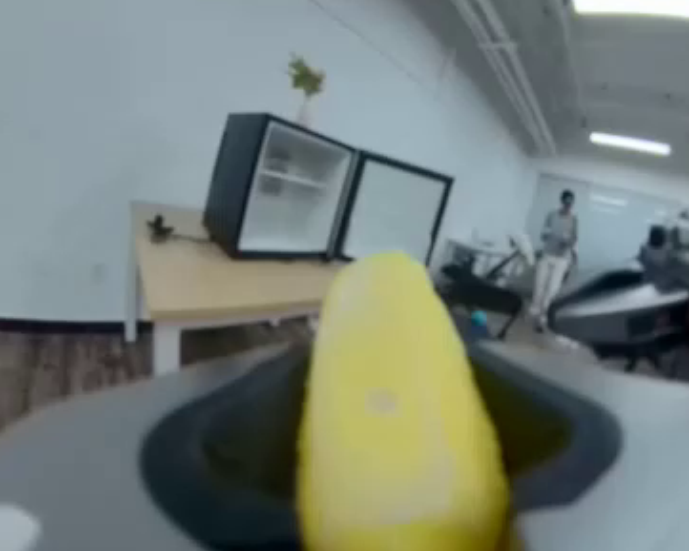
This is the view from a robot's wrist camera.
> How far into the scene is the corn at (394, 450), counting from the camera?
8.3 cm
> How far into the scene is the spot at pixel (180, 235), counting from the camera?
98.6 cm
> How far into the scene is the spot at pixel (371, 88), counting from the camera?
180.0 cm
> How far into the scene is the spot at pixel (619, 56), counting from the camera?
178.3 cm
